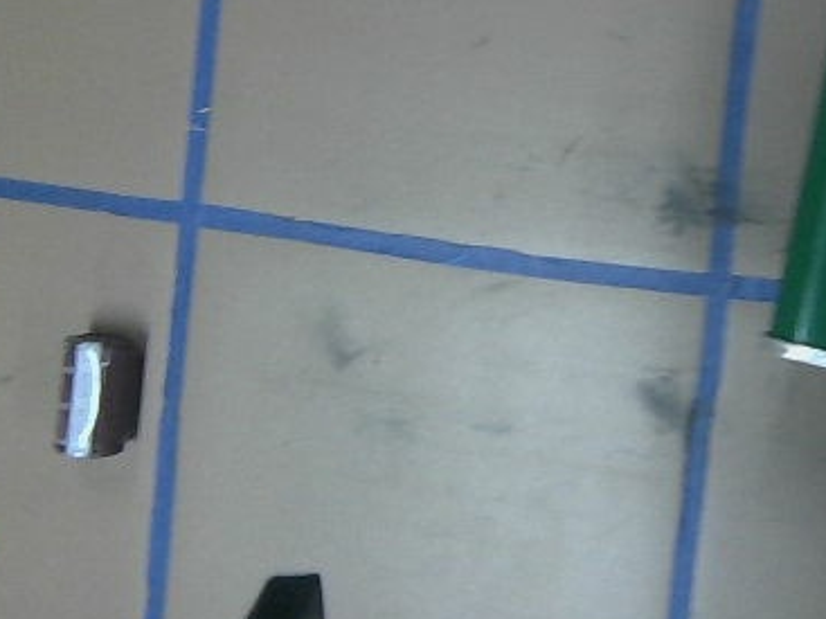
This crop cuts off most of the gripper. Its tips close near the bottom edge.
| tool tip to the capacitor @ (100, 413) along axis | 30 centimeters. |
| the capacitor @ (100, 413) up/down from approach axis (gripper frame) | Down: 6 centimeters. |
